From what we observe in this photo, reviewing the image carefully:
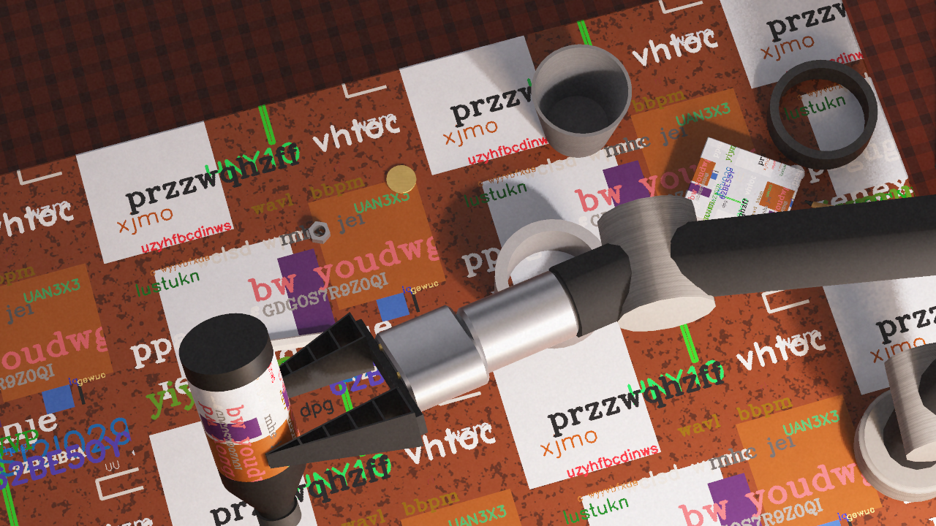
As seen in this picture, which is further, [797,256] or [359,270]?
[359,270]

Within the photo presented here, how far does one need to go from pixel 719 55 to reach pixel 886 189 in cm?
18.4

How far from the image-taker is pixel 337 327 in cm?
176.5

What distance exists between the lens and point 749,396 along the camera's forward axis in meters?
2.096

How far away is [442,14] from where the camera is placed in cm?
297.0

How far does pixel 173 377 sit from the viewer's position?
82.61 inches

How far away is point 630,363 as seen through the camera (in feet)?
6.905

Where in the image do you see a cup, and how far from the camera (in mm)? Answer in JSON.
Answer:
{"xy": [580, 98], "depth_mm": 2179}

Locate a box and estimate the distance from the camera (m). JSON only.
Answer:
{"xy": [740, 183], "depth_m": 2.130}

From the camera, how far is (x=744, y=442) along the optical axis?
2.083m

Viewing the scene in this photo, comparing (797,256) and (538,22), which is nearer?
(797,256)

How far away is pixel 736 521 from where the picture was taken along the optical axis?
2.061 metres

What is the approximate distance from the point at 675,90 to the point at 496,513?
0.401m

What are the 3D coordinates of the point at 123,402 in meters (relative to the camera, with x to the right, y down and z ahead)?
(-0.281, 0.114, 2.091)

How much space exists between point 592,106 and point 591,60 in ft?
0.194

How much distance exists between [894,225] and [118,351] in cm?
72.3

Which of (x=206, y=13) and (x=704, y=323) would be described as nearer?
(x=704, y=323)

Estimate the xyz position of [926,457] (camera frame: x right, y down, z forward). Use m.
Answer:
(0.350, 0.149, 1.956)

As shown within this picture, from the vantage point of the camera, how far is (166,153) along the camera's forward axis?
2.164 meters
